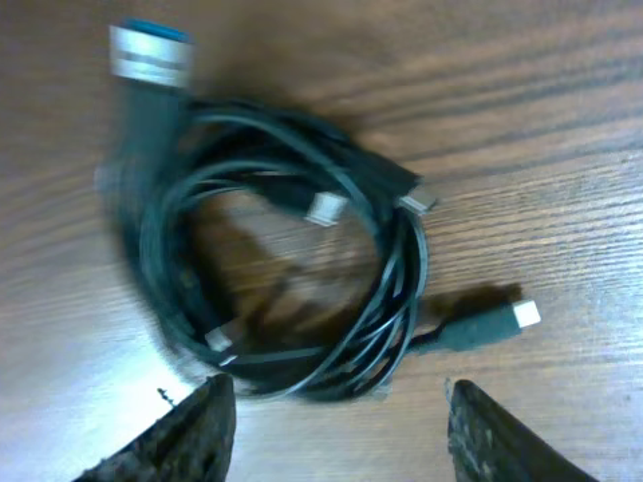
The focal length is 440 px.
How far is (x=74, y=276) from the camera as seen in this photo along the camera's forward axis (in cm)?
18.5

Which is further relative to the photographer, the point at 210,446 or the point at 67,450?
the point at 67,450

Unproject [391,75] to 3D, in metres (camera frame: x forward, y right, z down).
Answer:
(0.127, 0.021, -0.049)

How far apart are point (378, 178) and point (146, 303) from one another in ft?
0.301

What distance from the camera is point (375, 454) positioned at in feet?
0.576

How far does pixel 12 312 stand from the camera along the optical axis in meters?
0.202

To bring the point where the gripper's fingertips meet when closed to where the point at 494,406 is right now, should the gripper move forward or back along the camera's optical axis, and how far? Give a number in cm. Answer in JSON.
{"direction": "back", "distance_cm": 1.9}

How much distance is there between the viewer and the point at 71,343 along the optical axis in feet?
0.653

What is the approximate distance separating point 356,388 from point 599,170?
10.4 centimetres

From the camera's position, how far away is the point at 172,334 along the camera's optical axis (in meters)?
0.154

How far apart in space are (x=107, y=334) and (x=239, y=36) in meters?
0.135

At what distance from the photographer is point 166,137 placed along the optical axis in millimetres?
116

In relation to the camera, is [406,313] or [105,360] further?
[105,360]

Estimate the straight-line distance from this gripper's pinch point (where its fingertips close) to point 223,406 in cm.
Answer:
2.6

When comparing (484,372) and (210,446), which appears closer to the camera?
(210,446)

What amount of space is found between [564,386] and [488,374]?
0.084 ft

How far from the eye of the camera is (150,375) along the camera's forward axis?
193 mm

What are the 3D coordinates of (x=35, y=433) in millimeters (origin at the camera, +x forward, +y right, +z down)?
(227, -145, 97)

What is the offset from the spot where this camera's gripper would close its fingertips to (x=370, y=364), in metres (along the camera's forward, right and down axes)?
(0.049, 0.011, 0.006)

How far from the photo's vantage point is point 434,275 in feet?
0.471

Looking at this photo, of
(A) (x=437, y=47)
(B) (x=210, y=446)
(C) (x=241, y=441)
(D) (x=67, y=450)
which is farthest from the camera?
(D) (x=67, y=450)

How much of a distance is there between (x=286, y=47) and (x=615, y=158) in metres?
0.102

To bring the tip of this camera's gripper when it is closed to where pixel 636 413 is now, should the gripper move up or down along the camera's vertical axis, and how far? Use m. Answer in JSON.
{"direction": "down", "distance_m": 0.024}

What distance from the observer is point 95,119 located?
0.520 ft

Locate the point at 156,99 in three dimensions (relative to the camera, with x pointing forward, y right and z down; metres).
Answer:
(0.105, -0.039, -0.034)

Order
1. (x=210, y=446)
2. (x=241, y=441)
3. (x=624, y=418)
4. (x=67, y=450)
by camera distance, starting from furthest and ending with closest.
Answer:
(x=67, y=450), (x=241, y=441), (x=624, y=418), (x=210, y=446)

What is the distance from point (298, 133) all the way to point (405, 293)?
5.9 cm
